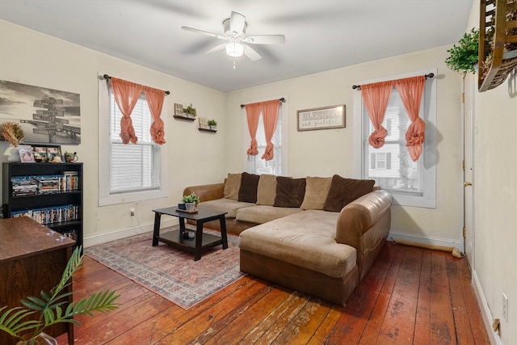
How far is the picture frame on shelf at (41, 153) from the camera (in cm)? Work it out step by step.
Edges: (40, 145), (40, 162)
True size ≈ 19.3 cm
Apparent size = 162 - 145 = 17 px
Focal length ≈ 250 px
Depth = focal length × true size / apparent size = 250 × 19.3 / 17 = 283.8 cm
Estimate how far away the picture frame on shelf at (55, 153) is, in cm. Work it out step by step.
Edges: (54, 145), (54, 162)
True size ≈ 21.0 cm
Apparent size = 162 - 145 = 17 px
Depth = focal length × true size / apparent size = 250 × 21.0 / 17 = 308.8 cm
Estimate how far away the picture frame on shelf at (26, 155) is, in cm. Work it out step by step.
Edges: (19, 155), (33, 155)
True size ≈ 15.9 cm
Apparent size = 33 - 19 = 14 px
Depth = focal length × true size / apparent size = 250 × 15.9 / 14 = 283.9 cm
